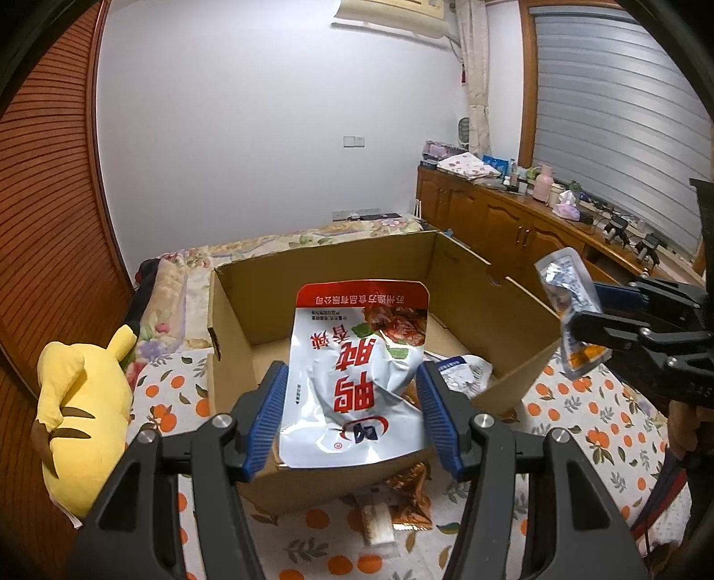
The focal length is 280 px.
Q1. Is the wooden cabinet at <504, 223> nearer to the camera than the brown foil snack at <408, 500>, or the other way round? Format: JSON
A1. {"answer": "brown foil snack"}

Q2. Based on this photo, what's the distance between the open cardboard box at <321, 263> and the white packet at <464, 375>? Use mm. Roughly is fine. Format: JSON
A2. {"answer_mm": 213}

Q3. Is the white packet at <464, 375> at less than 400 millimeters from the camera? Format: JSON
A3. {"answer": true}

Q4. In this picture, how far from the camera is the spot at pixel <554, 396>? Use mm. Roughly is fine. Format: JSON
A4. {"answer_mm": 275}

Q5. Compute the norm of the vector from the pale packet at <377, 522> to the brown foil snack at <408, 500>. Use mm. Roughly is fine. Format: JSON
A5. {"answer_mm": 35}

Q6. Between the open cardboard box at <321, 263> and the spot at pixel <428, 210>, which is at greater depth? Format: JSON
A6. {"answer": "spot at pixel <428, 210>"}

